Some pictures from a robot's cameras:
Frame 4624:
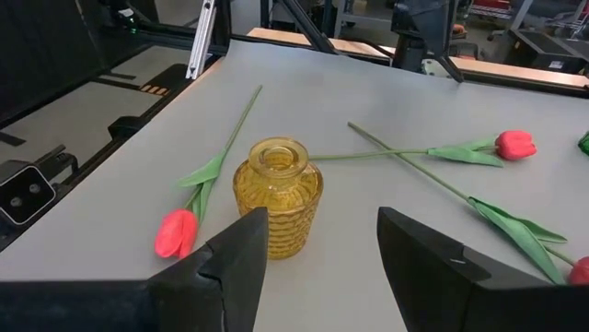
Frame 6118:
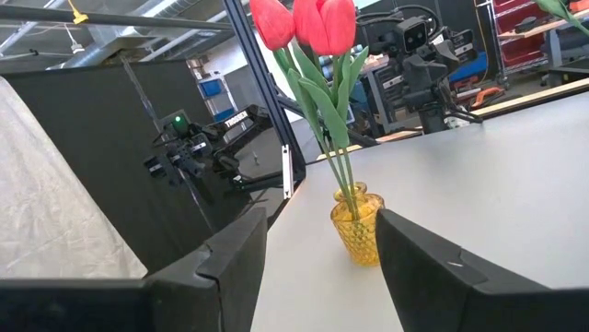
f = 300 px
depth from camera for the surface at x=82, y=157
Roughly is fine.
roughly 1824 mm

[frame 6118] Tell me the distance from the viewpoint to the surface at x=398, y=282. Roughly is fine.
roughly 89 mm

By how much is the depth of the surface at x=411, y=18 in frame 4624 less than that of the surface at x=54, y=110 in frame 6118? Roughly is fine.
1259 mm

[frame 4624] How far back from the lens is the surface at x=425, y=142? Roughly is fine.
roughly 412 mm

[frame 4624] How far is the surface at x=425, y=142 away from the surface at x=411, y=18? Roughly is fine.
roughly 217 mm

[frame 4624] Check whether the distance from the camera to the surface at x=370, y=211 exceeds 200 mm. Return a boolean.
true

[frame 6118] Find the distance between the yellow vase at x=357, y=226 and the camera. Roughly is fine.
roughly 361 mm

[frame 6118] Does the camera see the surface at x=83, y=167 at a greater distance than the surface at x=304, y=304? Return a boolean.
true

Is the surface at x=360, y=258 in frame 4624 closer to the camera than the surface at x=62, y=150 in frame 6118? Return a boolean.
true

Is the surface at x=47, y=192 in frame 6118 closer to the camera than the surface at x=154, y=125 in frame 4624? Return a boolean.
false

